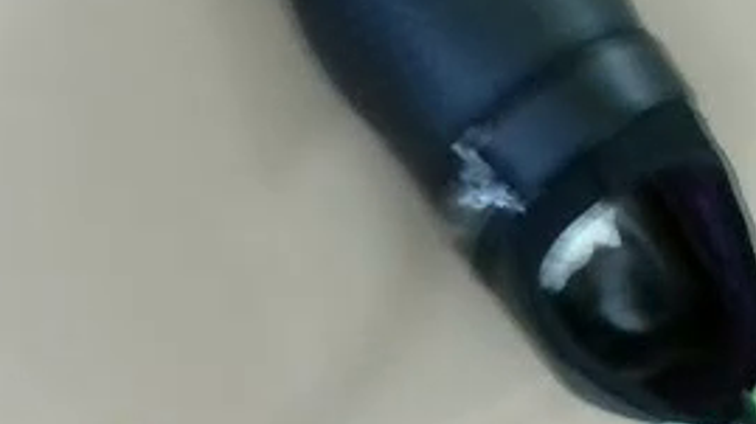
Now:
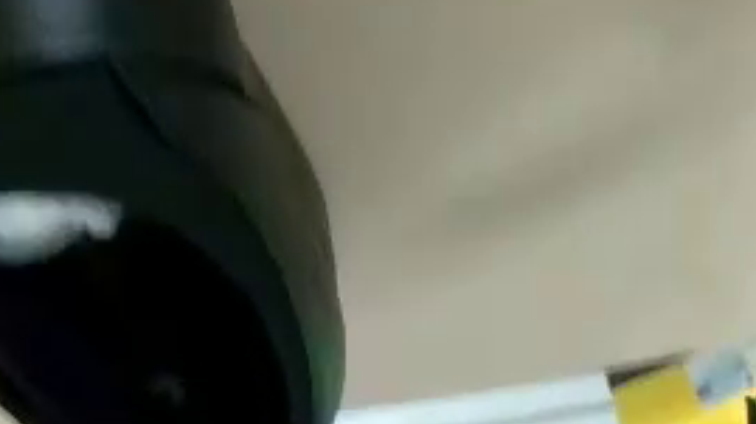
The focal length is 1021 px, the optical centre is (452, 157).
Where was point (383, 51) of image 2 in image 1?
hidden
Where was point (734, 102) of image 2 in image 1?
out of view
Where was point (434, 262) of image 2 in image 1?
hidden
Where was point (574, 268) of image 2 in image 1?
out of view
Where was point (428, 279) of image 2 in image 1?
hidden
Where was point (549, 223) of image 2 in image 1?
out of view
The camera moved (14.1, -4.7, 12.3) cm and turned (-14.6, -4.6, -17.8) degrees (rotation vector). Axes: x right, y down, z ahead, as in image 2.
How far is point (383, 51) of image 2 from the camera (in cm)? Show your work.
Match in image 1: hidden, so can't triangulate
Depth by eye ≈ 24.0 cm
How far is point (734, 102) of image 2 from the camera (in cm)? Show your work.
Match in image 1: out of view, so can't triangulate
Depth by eye ≈ 25.9 cm
